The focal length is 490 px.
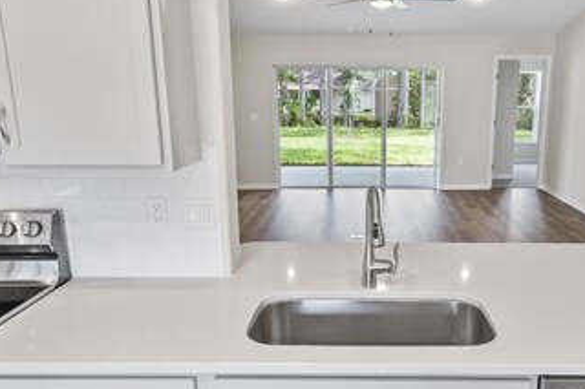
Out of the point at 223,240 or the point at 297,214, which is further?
the point at 297,214

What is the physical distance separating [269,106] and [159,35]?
6.53m

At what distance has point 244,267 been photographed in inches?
75.1

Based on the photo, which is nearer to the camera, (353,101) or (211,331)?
(211,331)

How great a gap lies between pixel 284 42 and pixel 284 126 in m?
1.30

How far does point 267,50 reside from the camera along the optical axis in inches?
306

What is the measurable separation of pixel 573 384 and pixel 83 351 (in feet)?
4.04

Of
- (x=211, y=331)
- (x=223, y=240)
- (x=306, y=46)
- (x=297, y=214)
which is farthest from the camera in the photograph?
(x=306, y=46)

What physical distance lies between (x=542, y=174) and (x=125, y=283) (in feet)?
24.1

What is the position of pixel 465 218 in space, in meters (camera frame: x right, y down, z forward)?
(2.22, 0.30, 5.97)

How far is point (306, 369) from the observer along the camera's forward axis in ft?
3.96

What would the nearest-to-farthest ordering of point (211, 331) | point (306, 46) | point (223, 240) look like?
1. point (211, 331)
2. point (223, 240)
3. point (306, 46)

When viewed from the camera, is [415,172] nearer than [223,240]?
No

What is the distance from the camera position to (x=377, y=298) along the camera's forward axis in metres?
1.60

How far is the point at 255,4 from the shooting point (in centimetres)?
642

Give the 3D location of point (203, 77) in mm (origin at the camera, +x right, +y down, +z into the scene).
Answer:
(-275, -388, 1728)

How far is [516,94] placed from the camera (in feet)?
26.8

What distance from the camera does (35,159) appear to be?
155 cm

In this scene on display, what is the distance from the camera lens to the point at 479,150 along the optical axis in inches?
297

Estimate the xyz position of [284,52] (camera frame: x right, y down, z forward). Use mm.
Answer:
(-50, -2181, 7750)

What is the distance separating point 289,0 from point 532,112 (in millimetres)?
6556

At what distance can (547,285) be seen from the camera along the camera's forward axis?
1561 millimetres

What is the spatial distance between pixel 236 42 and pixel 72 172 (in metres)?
6.56
